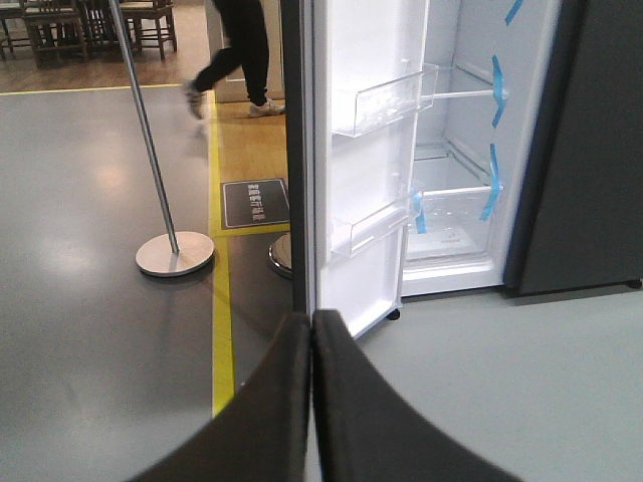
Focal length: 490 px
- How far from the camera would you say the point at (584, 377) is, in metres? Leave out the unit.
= 1.26
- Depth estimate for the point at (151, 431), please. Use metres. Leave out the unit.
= 1.16
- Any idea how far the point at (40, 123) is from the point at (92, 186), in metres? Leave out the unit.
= 1.21
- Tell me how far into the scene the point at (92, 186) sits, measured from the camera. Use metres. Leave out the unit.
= 2.36
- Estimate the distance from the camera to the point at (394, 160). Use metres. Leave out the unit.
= 1.15
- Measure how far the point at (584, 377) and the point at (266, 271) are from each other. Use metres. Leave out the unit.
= 0.97
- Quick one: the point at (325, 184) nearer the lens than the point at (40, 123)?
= Yes
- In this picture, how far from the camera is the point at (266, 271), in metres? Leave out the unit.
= 1.70
